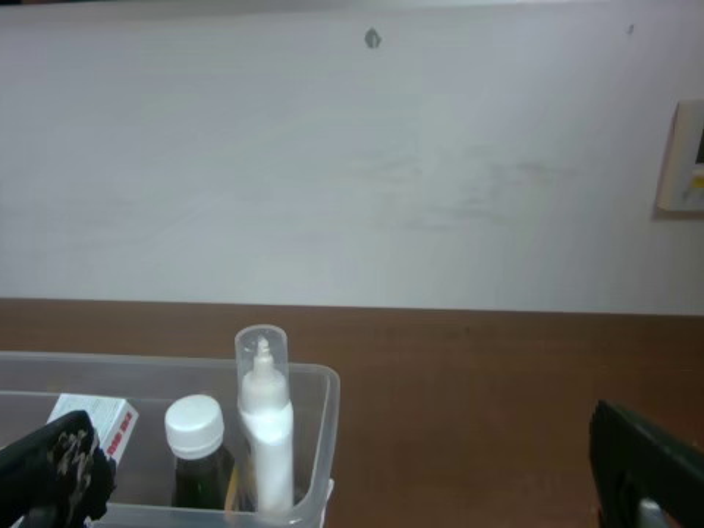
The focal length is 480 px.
Question: How far should the hand move laterally to line up with the white spray bottle in m? Positive means right.
Answer: -0.035

Question: Should the TCP slide left or right to align with the white cap at [192, 415]?
Answer: left

Question: depth from camera for the white spray bottle
(Unit: m)
Answer: 0.275

